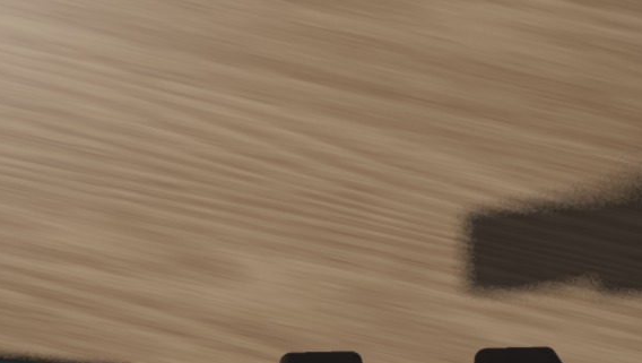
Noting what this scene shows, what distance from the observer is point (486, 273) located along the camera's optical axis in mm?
151

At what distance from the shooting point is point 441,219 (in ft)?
0.483

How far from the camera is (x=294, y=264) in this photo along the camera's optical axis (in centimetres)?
15.4

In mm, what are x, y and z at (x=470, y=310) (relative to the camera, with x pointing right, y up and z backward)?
(35, -30, -155)

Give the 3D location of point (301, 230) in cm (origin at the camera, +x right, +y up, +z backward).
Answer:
(-0.4, -1.1, -15.0)

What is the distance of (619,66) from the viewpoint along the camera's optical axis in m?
0.132

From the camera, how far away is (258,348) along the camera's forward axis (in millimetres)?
163

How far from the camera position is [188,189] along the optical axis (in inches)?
5.84

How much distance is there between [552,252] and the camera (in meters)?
0.149

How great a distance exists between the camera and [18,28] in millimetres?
137

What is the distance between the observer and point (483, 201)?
0.145 meters

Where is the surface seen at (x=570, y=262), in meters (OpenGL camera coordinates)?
(0.057, -0.018, -0.149)
